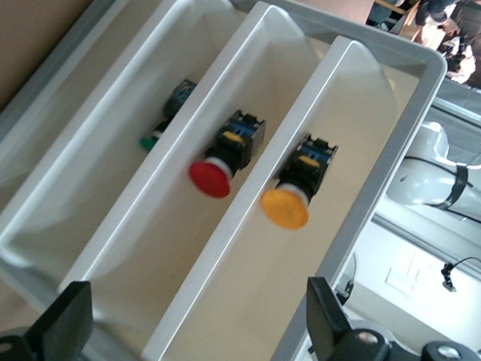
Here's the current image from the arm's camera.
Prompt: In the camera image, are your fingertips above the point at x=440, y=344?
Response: Yes.

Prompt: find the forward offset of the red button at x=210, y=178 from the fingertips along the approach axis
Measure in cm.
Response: Still 13.5 centimeters.

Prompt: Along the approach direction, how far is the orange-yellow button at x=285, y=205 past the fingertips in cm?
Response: Around 11.5 centimeters to go.

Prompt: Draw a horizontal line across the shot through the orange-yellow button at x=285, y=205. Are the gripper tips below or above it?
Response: In the shot, the gripper tips are below the orange-yellow button at x=285, y=205.

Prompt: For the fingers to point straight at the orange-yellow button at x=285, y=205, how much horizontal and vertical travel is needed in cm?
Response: Move 5.5 centimeters to the right and 0.8 centimeters up to align with the orange-yellow button at x=285, y=205.

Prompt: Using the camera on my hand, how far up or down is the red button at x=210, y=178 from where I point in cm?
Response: Move 2.5 centimeters up.

